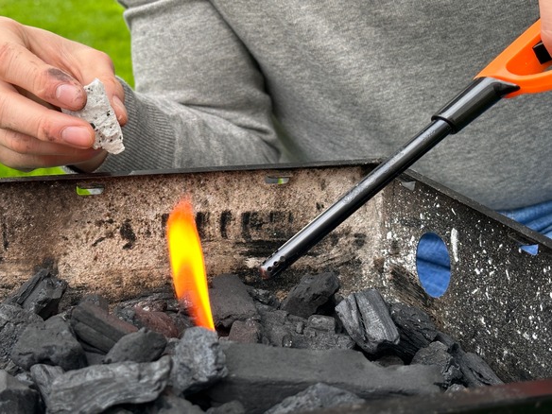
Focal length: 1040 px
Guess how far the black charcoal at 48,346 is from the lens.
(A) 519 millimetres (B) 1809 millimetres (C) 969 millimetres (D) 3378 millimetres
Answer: A
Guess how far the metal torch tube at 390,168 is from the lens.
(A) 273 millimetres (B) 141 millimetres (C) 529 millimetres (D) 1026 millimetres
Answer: C
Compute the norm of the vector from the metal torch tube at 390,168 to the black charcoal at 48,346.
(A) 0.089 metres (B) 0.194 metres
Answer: B
